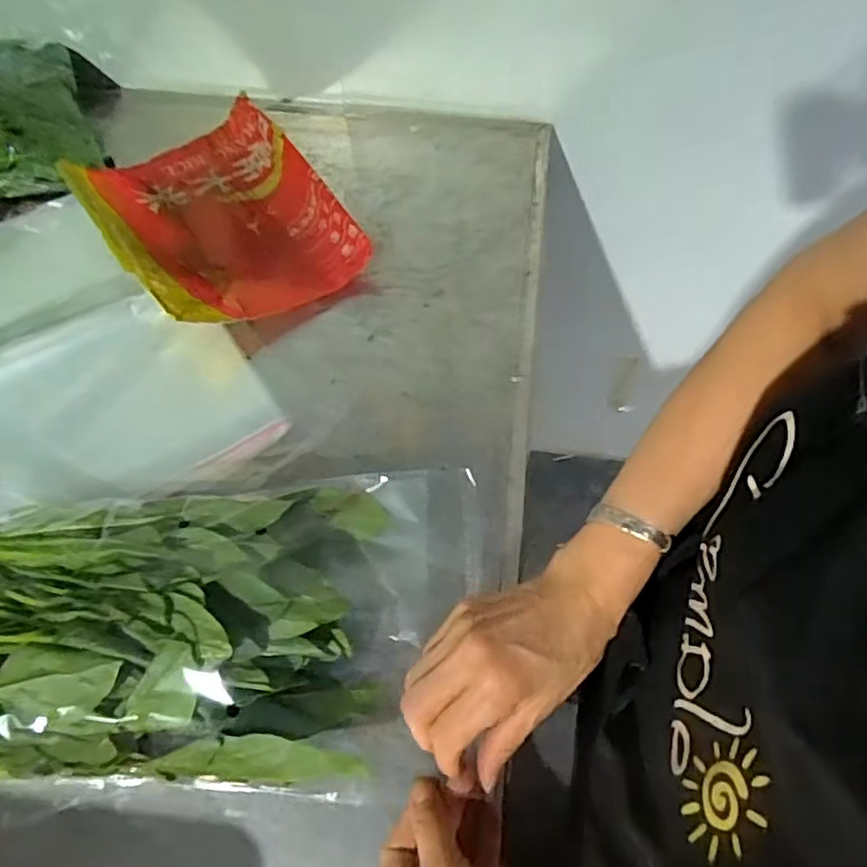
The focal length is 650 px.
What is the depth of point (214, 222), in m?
0.615
